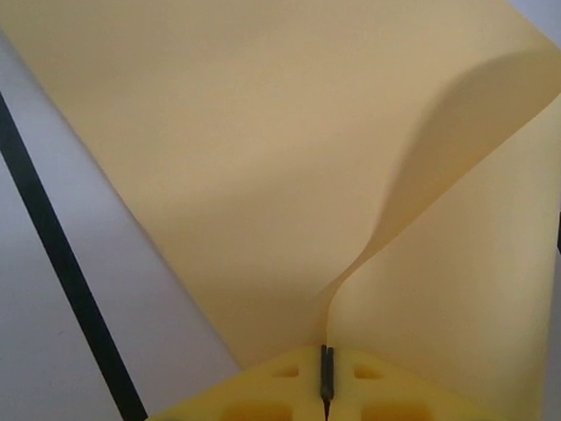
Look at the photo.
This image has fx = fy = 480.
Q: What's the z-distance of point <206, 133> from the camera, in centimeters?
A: Looks like 9.5 cm.
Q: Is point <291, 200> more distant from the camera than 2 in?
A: Yes.
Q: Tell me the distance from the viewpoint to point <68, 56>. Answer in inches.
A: The depth is 3.6 in.
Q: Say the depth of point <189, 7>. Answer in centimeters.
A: Point <189, 7> sits about 9.5 cm away.
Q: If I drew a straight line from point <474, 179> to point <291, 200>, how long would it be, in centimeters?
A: Roughly 4.1 cm.
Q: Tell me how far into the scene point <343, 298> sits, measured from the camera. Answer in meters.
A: It's 0.097 m away.
